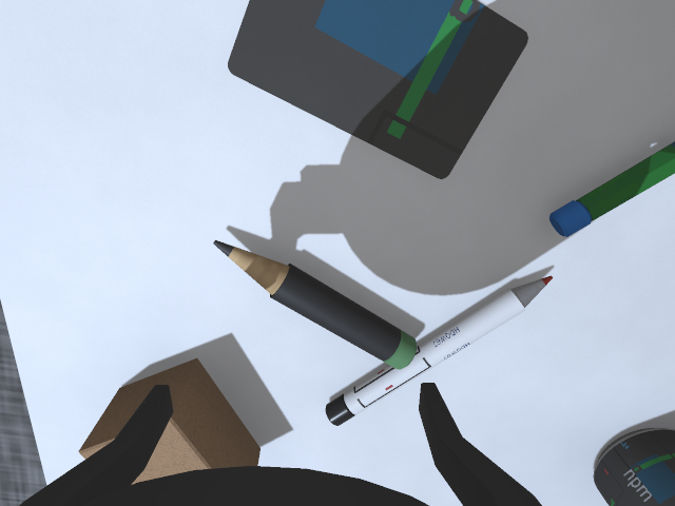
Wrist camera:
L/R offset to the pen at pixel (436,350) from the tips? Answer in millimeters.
Should be 55 mm right.

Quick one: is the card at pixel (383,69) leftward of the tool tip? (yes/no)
No

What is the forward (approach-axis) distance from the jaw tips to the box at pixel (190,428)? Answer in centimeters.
About 2.3 cm along the axis.

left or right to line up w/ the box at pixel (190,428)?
Left.

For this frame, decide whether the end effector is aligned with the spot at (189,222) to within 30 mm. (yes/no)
No

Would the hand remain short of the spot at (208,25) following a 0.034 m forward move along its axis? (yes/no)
Yes

